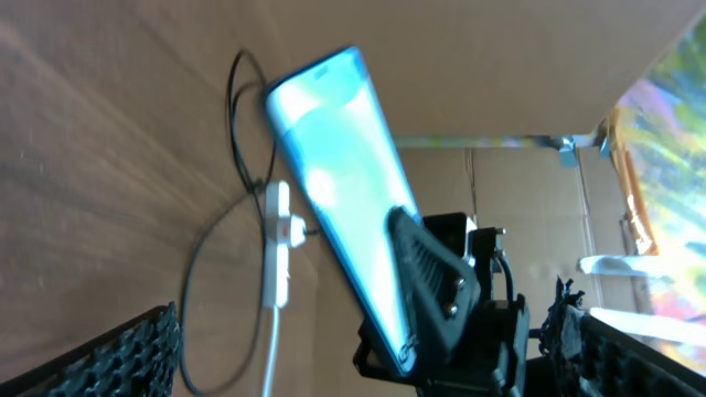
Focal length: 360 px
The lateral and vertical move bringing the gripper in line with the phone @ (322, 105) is 1 cm to the left and 4 cm up.
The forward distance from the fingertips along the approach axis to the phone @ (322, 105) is 8 cm.
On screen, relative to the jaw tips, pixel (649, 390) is lower.
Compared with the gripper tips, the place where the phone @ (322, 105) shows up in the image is higher.
